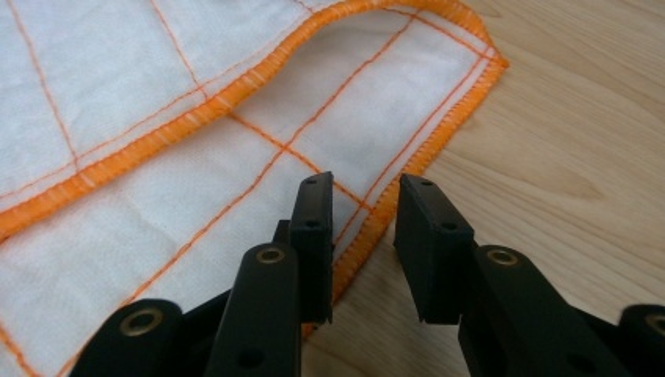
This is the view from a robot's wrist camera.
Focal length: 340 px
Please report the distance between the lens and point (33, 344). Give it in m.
0.096
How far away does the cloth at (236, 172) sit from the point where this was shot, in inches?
4.7
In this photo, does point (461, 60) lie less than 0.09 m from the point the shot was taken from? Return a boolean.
False
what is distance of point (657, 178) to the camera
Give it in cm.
12.7
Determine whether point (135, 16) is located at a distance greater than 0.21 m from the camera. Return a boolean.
False
